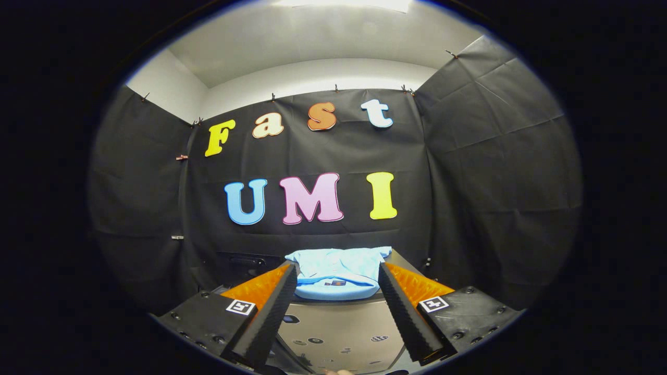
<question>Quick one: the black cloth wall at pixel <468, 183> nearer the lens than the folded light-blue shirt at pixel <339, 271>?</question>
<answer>No.</answer>
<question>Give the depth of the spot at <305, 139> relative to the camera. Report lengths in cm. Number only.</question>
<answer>101.4</answer>
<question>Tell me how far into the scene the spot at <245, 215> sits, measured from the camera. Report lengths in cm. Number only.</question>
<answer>95.4</answer>
